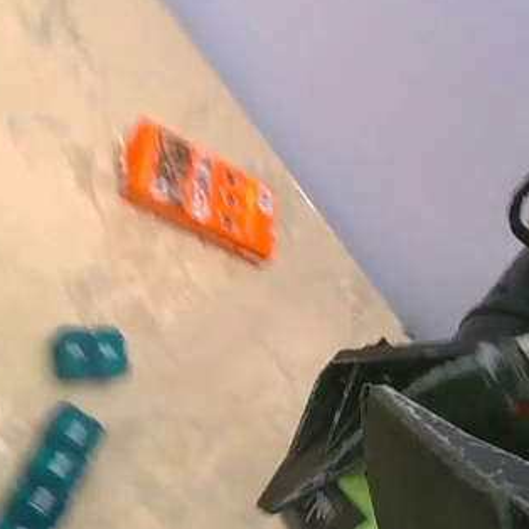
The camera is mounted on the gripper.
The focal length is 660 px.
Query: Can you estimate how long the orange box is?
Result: 18.7 centimeters
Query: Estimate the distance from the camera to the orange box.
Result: 66.5 centimeters
